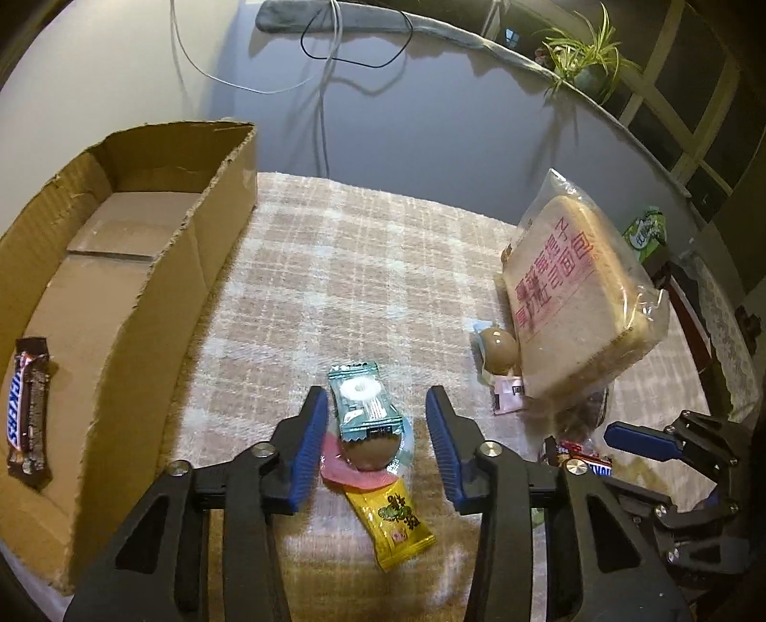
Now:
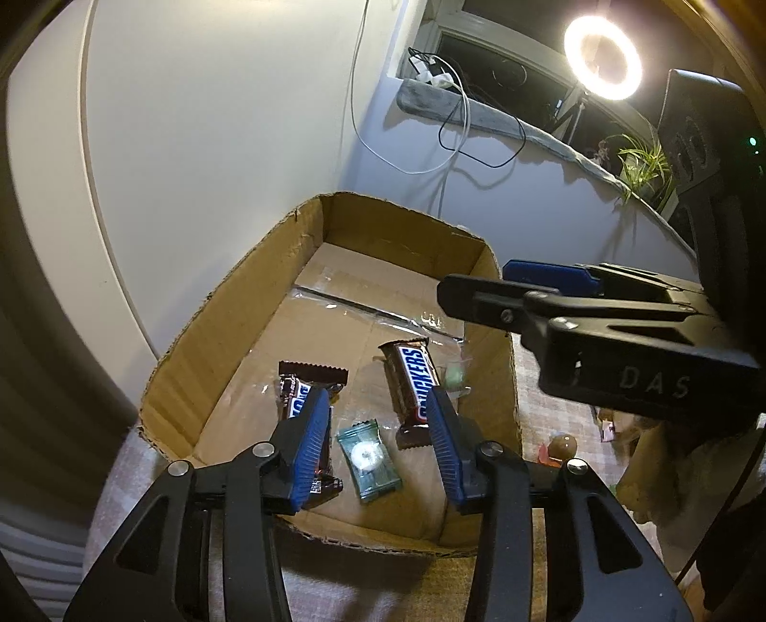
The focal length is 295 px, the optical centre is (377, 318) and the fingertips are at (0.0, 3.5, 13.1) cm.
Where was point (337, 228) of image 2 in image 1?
[123, 173]
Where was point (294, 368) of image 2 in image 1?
[24, 344]
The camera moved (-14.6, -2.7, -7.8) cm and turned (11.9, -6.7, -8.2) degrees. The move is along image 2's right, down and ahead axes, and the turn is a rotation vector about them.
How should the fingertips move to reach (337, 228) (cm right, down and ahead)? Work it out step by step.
Match in image 1: (123, 173)
Lens distortion: too large to triangulate
Depth ≈ 29.0 cm
Right of the camera ≈ -4.1 cm
Down from the camera ≈ -9.1 cm
From the fingertips = (right, down, depth) - fingertips = (-4.1, -9.1, 29.0) - (0.0, 3.5, 13.1) = (-4.1, -12.6, 15.9) cm
Would the fingertips close on that exact spot? no
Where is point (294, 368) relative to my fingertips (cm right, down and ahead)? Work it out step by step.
Match in image 1: (24, 344)
Lens distortion: too large to triangulate
Depth ≈ 17.0 cm
Right of the camera ≈ -5.0 cm
Down from the camera ≈ 3.0 cm
From the fingertips = (right, down, depth) - fingertips = (-5.0, 3.0, 17.0) - (0.0, 3.5, 13.1) = (-5.0, -0.5, 3.9) cm
Would the fingertips close on that exact spot? no
